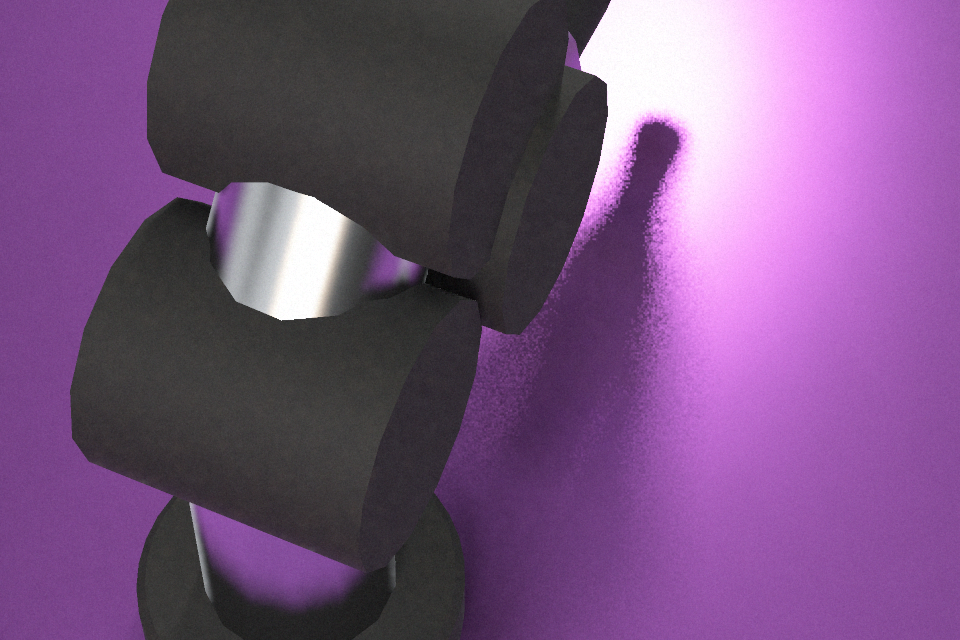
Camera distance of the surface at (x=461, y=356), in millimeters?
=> 727
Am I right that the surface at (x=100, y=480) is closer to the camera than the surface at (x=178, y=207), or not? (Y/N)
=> N
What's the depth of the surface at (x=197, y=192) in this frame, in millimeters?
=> 1005
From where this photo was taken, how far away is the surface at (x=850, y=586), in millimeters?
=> 873
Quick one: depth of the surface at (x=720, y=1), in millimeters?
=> 1097
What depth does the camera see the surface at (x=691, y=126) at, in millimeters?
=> 1039
